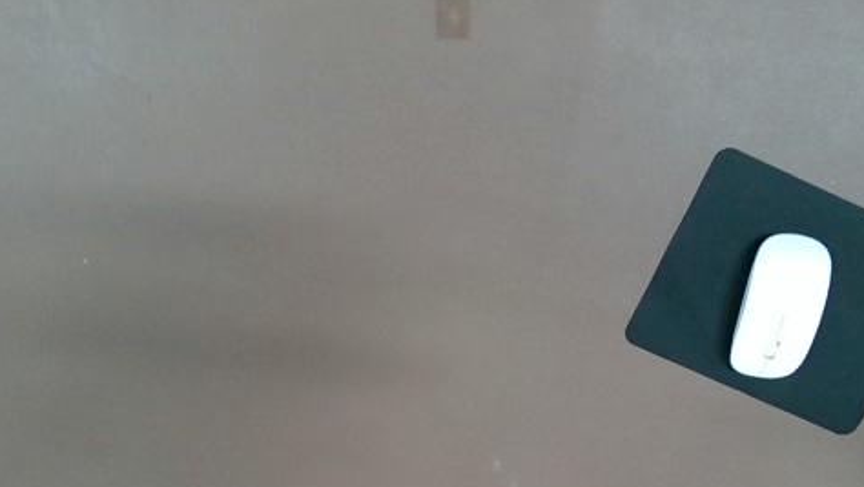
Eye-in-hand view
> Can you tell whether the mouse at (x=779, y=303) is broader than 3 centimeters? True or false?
True.
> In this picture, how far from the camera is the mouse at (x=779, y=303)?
Roughly 52 centimeters.
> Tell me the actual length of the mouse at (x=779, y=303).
Roughly 11 centimeters.
